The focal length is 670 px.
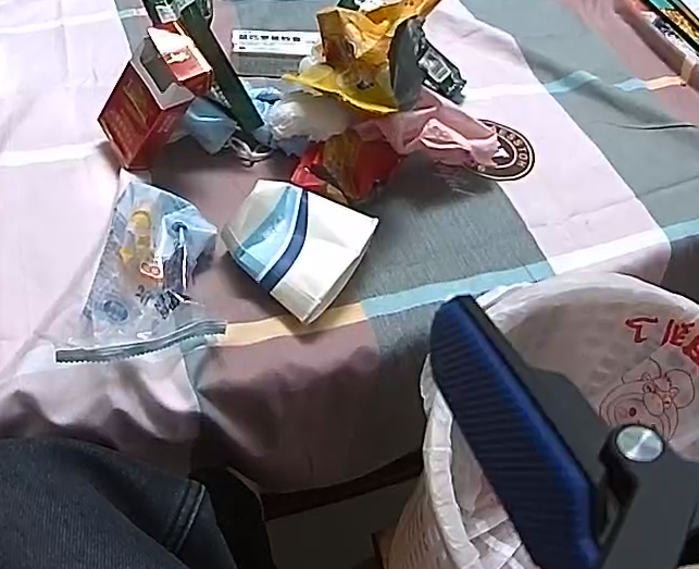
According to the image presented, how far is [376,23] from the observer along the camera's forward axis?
1.463ft

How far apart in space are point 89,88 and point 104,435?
327 mm

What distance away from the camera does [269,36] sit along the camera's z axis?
59.2 centimetres

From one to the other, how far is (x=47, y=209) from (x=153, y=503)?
0.232 m

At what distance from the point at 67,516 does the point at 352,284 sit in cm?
24.4

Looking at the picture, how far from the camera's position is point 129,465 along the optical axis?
35.0cm

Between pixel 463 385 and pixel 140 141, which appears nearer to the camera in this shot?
pixel 463 385

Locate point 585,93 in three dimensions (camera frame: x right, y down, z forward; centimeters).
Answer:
(25.6, -18.0, 65.3)

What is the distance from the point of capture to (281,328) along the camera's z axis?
1.387 feet

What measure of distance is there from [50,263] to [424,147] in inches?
11.26

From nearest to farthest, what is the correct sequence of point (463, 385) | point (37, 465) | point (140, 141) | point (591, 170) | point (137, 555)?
point (463, 385)
point (137, 555)
point (37, 465)
point (140, 141)
point (591, 170)

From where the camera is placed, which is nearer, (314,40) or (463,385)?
(463,385)

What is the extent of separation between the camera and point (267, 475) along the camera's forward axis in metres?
0.456

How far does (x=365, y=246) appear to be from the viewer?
0.440 meters

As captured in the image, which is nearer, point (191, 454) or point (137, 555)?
point (137, 555)

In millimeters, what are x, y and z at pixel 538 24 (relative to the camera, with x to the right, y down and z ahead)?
(239, -288, 735)

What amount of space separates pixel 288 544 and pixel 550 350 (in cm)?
43.8

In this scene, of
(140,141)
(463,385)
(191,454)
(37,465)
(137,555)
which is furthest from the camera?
(140,141)

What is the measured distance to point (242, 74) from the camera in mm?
582

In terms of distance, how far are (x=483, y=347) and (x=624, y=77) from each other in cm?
68.6

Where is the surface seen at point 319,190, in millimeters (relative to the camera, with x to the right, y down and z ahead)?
(-22, -68, 482)

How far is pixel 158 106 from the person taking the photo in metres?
0.437

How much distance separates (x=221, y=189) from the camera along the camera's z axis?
19.28 inches
